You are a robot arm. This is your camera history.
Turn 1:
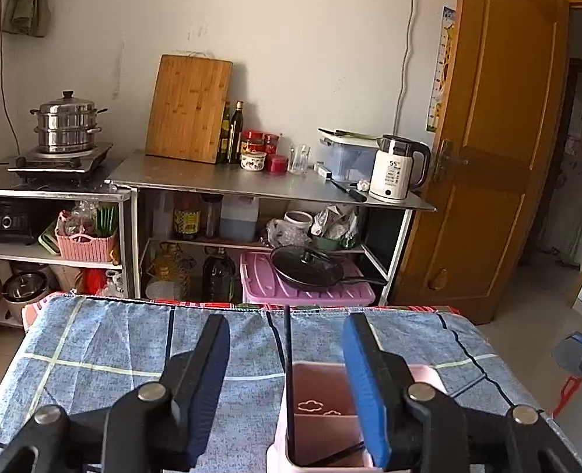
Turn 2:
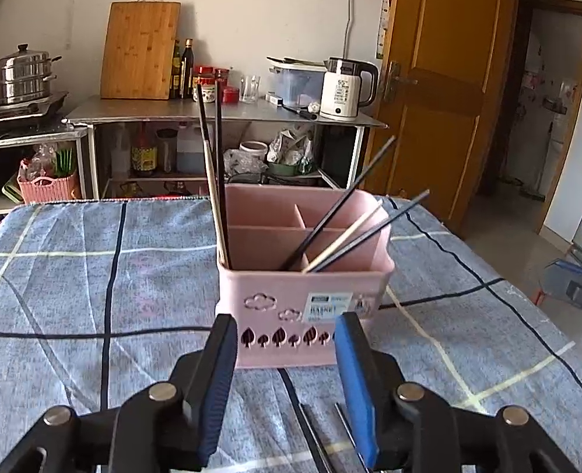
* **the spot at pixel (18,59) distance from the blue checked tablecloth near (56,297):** 1.10 m
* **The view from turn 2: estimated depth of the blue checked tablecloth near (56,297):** 0.33 m
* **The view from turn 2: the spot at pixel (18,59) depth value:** 0.86 m
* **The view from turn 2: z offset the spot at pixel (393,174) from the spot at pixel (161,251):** 1.17 m
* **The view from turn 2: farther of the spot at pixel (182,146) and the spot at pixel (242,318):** the spot at pixel (182,146)
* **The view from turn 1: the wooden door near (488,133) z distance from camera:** 1.35 m
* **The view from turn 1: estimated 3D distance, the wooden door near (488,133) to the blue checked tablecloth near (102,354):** 1.58 m
